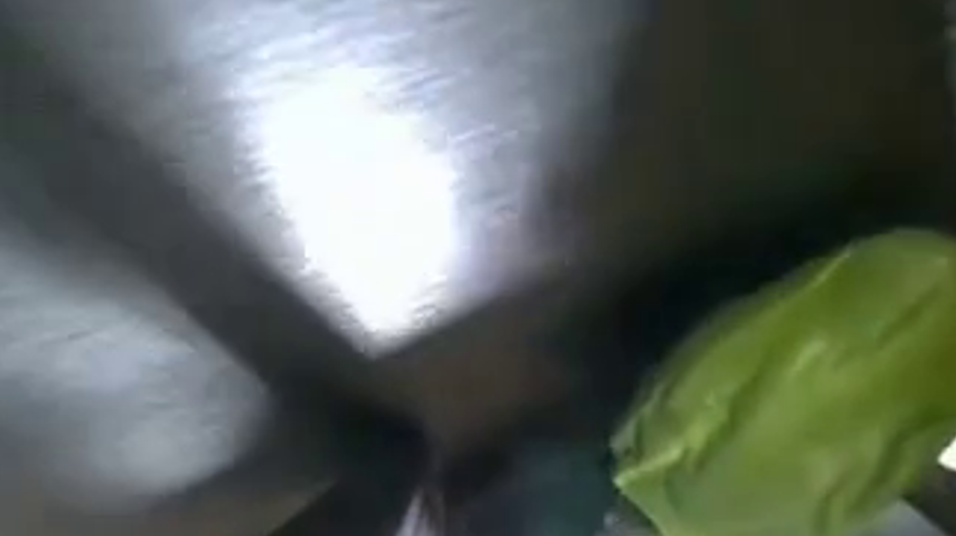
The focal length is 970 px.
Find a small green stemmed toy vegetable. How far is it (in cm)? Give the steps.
Pixel: (797, 416)
Edge pixels: (699, 332), (862, 527)
Apparent span = √((862 - 699)² + (527 - 332)²) = 254 px
True span ≈ 2.2 cm
Depth = focal length · true span / apparent span = 970 · 2.2 / 254 = 8.4 cm
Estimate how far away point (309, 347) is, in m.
0.07
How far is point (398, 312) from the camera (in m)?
0.07
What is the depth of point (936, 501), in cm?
8.2
